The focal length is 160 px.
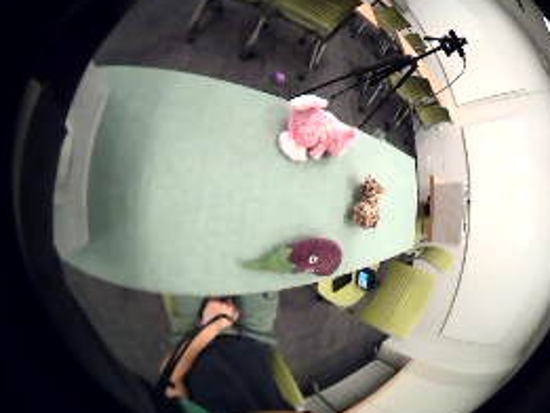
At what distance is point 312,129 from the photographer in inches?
11.65

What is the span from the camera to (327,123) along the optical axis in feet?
0.950

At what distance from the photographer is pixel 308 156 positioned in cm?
36.0

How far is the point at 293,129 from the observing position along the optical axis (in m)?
0.312

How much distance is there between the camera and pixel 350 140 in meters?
0.292

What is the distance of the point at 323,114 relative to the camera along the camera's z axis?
0.289 m
